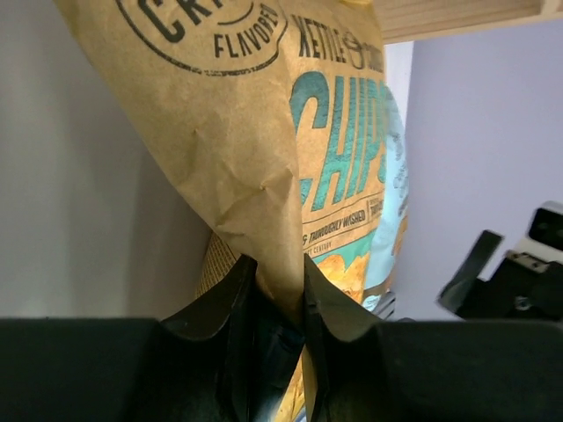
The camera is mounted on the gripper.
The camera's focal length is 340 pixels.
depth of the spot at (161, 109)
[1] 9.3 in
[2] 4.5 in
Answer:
[2] 4.5 in
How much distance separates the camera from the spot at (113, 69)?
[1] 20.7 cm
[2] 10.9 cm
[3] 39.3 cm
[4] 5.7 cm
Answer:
[2] 10.9 cm
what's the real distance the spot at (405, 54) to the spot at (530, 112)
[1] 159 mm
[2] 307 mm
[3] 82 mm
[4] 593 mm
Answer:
[2] 307 mm
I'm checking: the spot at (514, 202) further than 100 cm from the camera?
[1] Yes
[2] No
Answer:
[2] No
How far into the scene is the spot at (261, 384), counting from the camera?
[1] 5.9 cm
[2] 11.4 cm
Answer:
[2] 11.4 cm
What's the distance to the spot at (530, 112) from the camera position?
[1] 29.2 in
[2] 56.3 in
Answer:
[1] 29.2 in
